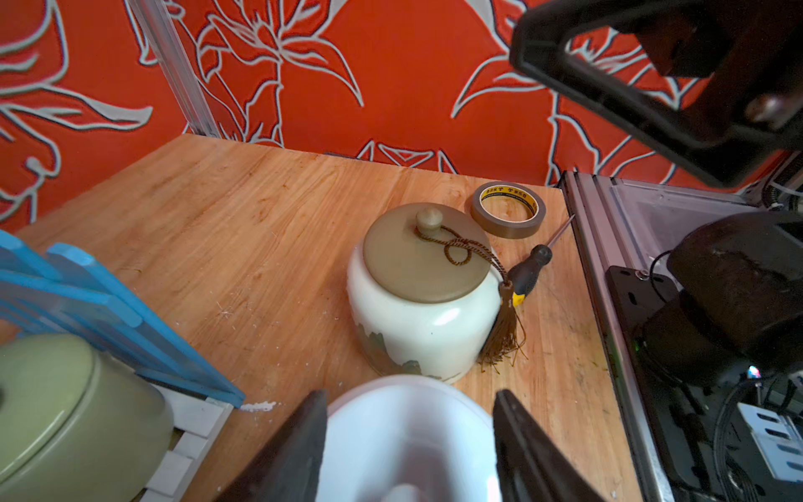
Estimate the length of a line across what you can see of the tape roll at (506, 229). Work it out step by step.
True size ≈ 9.5 cm
Opposite edges: (472, 201), (543, 219)
Size in pixels = √((543 − 472)² + (219 − 201)²) = 73 px
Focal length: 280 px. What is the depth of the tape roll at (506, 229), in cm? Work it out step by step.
Depth = focal length × true size ÷ size in pixels = 280 × 9.5 ÷ 73 = 36.4 cm
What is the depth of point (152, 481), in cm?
18.2
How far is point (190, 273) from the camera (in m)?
0.320
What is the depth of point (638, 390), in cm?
24.9
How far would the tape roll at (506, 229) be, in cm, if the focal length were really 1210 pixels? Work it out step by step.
Depth = focal length × true size ÷ size in pixels = 1210 × 9.5 ÷ 73 = 157.5 cm
